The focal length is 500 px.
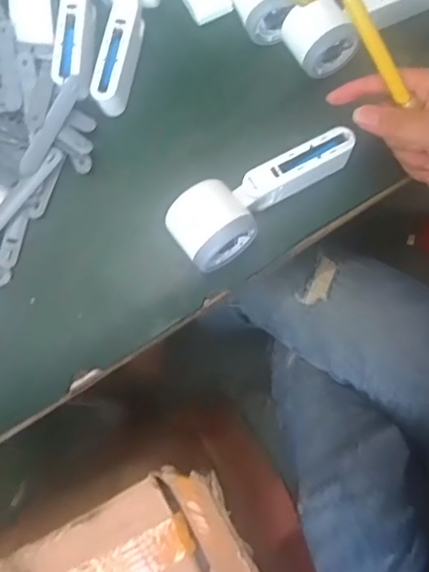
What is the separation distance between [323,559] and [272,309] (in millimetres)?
219

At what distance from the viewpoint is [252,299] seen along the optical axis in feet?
1.716

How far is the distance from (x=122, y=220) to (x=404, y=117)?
0.251 m

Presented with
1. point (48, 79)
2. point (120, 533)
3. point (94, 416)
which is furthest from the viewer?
point (94, 416)

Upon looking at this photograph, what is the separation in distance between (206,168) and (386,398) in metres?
0.284

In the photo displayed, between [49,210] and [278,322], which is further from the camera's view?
[278,322]

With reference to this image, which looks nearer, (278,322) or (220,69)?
(220,69)

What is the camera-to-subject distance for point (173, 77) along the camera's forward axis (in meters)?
0.462

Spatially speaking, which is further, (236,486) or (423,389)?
(236,486)

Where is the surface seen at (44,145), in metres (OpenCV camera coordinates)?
(-0.145, -0.122, 0.429)

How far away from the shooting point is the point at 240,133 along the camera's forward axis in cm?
46.5

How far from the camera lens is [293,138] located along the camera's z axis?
1.511 ft

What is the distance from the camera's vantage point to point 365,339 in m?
0.502

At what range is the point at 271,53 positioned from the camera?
1.470 feet

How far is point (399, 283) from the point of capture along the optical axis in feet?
1.644

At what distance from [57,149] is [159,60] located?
131mm

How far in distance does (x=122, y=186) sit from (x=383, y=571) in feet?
1.278

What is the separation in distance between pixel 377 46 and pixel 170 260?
239 mm

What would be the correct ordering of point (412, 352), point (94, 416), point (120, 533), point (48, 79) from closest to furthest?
point (48, 79), point (412, 352), point (120, 533), point (94, 416)

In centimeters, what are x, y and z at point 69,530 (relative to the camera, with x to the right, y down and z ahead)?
(-14.7, 24.5, 59.5)

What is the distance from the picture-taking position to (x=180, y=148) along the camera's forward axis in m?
0.463

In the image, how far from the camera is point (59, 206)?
0.441 meters

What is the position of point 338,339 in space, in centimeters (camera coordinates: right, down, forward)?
(12.5, 5.0, 51.3)
